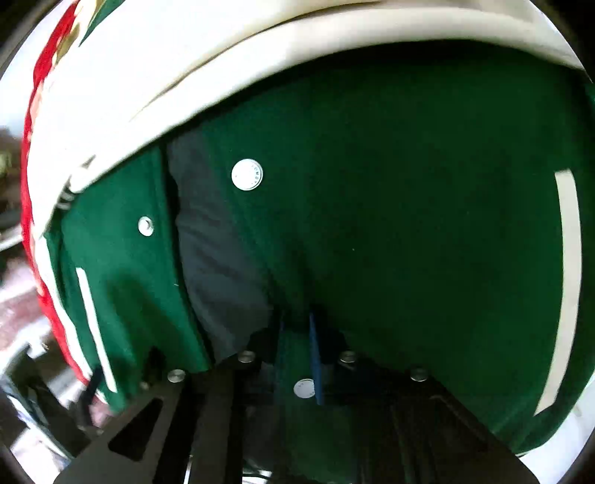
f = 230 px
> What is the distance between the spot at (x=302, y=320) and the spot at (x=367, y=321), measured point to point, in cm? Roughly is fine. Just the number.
3
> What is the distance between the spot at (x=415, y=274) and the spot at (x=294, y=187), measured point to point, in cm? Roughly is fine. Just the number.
7
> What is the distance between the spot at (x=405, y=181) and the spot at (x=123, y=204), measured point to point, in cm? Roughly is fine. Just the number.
15
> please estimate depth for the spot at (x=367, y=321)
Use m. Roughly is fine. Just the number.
0.11
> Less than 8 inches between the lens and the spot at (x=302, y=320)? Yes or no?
Yes
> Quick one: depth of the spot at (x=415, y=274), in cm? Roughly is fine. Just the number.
10
